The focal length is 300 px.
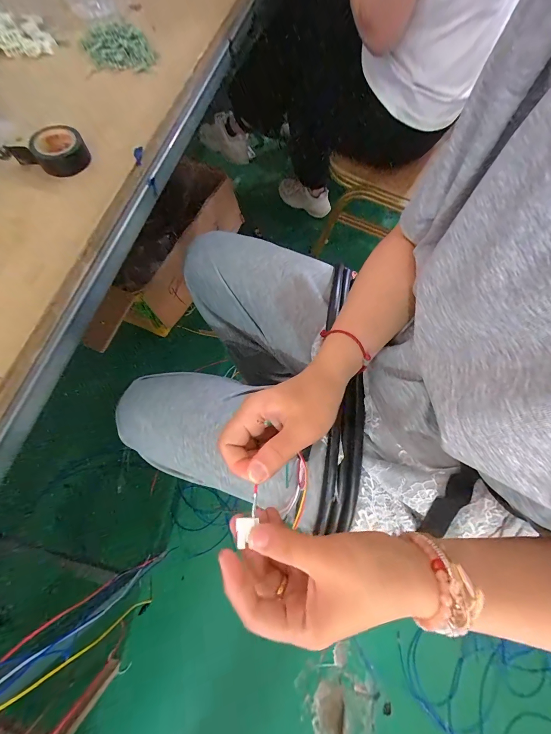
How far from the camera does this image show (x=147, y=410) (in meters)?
0.367

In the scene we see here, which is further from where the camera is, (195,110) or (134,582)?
(134,582)

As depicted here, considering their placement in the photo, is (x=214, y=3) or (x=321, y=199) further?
(x=321, y=199)

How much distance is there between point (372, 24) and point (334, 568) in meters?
0.822

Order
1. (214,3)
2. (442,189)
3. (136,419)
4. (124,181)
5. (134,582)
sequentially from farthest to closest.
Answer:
(134,582), (214,3), (136,419), (124,181), (442,189)

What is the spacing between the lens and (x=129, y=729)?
0.696 m

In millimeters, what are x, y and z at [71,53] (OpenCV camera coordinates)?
(-255, -393, 378)

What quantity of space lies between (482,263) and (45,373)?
1.102ft

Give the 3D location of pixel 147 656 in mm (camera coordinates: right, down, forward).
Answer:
(-315, 713, 746)

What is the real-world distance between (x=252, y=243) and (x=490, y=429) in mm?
412

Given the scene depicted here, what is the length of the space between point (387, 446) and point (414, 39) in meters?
0.690

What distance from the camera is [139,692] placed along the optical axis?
725 millimetres

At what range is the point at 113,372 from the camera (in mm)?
883

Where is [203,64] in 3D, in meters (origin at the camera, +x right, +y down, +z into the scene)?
(-0.091, -0.382, 0.382)

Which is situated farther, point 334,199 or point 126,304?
point 334,199

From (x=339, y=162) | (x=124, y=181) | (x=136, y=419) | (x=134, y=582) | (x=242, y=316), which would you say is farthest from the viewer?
(x=339, y=162)

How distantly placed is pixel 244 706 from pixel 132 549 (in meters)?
0.485

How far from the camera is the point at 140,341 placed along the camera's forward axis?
91.5 centimetres

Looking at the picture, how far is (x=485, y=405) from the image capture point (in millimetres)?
193

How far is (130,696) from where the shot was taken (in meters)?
0.716

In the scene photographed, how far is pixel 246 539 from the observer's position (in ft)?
0.674

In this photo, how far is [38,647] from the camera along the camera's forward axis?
59.7 centimetres

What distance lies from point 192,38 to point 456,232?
0.579 m
